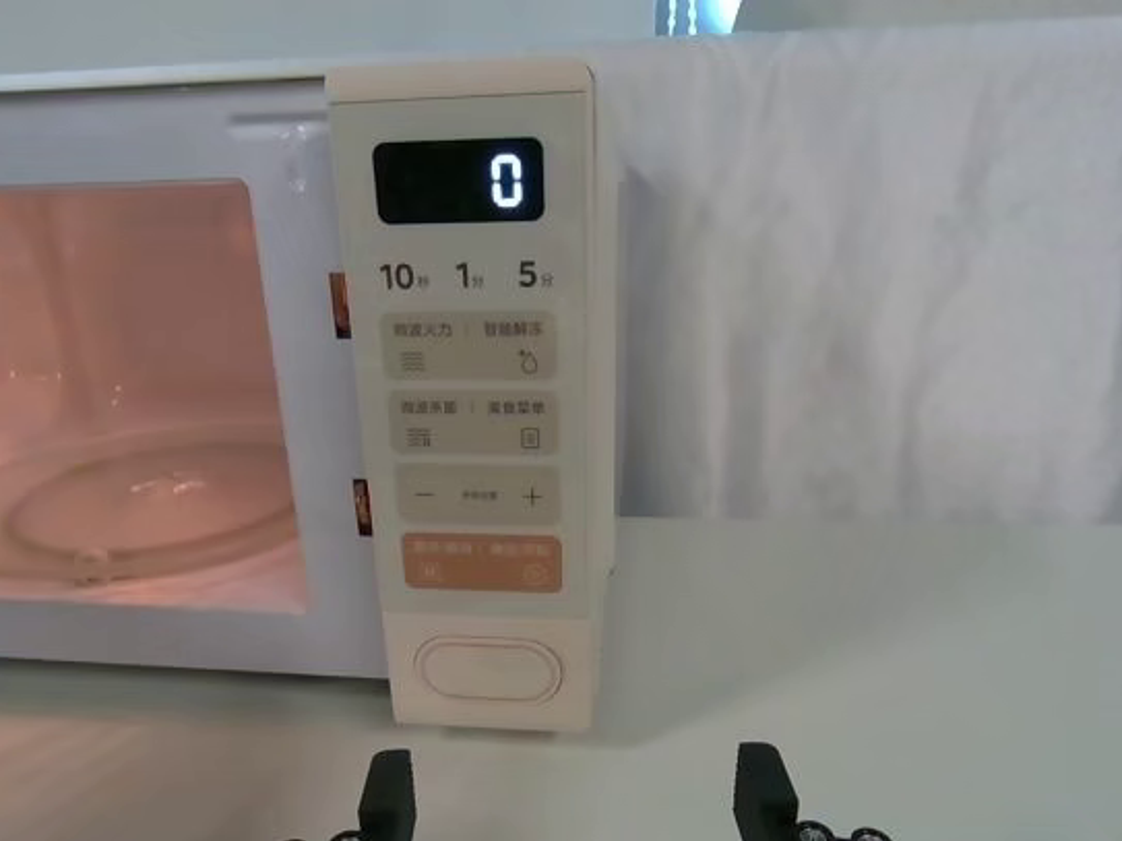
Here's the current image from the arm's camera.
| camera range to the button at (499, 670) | 31.4 cm |
